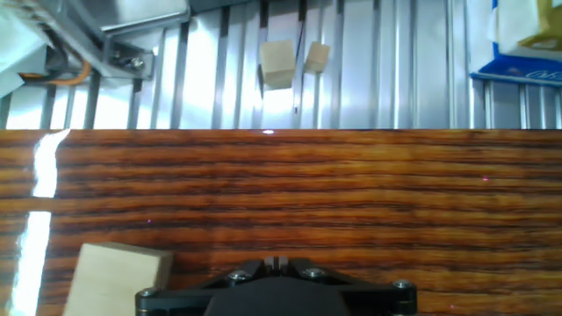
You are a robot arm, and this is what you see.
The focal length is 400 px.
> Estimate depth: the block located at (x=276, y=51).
Roughly 38.0 cm.
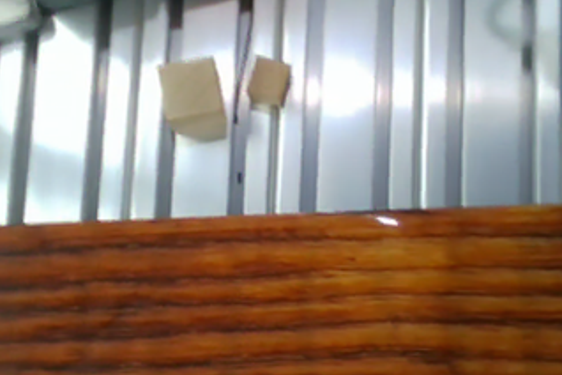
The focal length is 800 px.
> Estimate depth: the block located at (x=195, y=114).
Roughly 41.5 cm.
